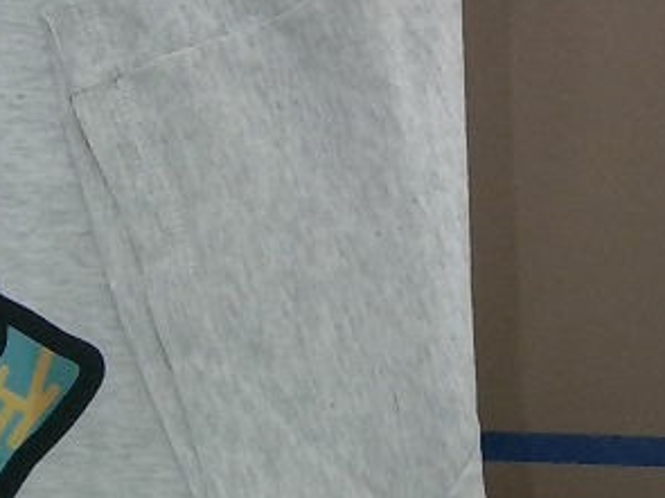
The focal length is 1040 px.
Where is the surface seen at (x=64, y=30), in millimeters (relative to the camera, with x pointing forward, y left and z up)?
(374, 97, 79)

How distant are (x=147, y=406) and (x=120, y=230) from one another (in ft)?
0.203

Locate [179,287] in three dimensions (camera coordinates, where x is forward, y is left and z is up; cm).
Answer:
(36.7, 5.3, -1.3)

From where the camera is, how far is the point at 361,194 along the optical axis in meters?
0.355

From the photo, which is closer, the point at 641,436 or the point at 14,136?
the point at 641,436

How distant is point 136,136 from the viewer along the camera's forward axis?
1.215 ft

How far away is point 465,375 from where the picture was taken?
0.345 metres

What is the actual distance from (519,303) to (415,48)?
0.094 metres

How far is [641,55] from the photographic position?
1.154 ft

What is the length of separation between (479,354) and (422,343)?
0.024 metres

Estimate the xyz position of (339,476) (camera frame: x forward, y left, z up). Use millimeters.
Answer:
(360, -2, -76)

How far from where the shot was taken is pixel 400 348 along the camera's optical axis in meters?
0.352

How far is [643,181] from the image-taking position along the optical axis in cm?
35.2

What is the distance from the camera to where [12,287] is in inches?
14.90

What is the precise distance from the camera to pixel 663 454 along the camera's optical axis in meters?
0.353

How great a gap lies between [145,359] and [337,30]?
132mm

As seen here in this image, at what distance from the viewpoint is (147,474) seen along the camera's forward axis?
373 millimetres

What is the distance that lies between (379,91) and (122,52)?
9.5 cm

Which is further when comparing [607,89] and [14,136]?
[14,136]

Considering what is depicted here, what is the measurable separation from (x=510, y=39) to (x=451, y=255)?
8.0cm
